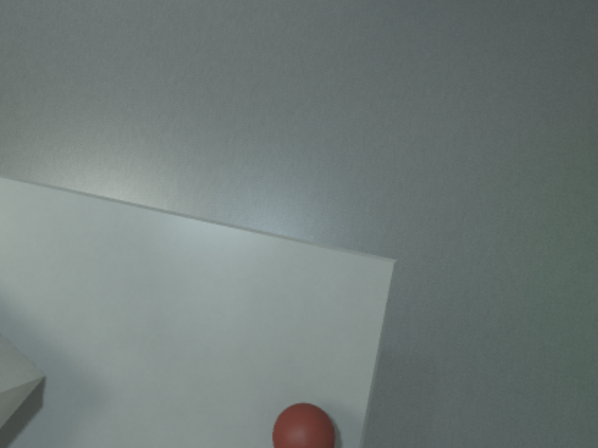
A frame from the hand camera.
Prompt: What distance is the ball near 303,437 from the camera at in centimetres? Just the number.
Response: 20.8

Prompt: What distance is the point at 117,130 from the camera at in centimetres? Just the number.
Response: 98.9

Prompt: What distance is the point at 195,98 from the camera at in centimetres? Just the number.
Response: 100.0

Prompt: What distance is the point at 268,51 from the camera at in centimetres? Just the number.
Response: 101.6

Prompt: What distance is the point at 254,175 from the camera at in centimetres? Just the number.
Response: 98.3

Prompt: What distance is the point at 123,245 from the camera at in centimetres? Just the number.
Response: 24.4

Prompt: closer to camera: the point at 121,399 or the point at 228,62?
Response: point at 121,399

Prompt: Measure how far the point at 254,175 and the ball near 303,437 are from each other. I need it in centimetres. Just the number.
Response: 80.4

